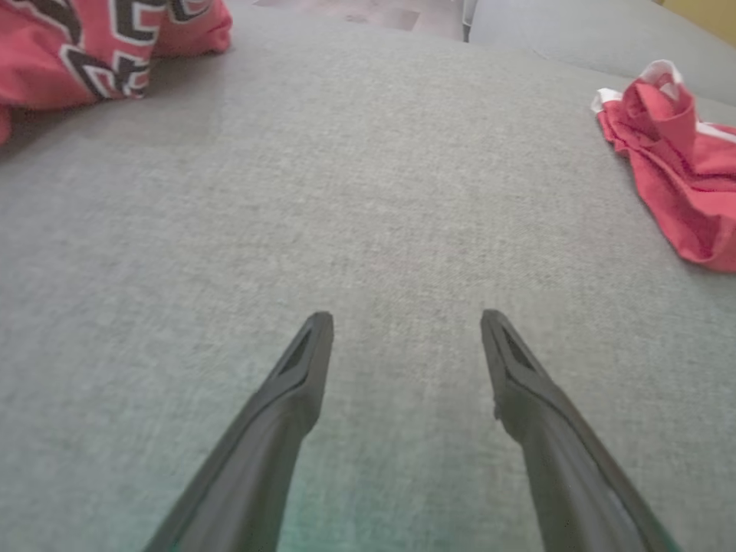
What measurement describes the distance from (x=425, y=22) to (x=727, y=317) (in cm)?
219.2

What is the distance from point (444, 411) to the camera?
0.350 feet

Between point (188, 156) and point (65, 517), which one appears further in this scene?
point (188, 156)

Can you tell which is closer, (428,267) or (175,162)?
(428,267)

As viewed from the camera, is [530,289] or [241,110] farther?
[241,110]

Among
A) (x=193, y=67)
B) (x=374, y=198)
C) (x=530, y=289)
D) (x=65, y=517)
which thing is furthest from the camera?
(x=193, y=67)

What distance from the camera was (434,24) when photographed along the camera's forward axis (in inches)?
74.45

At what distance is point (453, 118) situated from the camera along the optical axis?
20.7 centimetres

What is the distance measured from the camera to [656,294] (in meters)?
0.134

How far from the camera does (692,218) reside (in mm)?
147

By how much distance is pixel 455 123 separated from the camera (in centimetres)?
20.3

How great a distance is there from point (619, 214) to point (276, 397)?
0.167 m

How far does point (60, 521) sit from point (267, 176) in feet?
0.422

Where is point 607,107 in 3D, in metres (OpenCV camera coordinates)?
(0.143, -0.101, 0.212)

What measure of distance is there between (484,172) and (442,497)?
0.139 metres

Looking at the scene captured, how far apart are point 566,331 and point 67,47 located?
9.60 inches

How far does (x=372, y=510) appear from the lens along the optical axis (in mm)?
92

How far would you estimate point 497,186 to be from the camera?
16.8 centimetres

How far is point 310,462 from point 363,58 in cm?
25.5

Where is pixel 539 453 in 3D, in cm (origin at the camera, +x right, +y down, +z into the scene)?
(3.2, 3.4, 6.6)

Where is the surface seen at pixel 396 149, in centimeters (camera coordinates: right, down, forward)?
(1.4, -6.0, 18.2)

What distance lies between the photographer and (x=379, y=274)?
13.4 centimetres

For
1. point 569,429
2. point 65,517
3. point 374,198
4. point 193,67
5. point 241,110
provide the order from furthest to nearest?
point 193,67 → point 241,110 → point 374,198 → point 65,517 → point 569,429
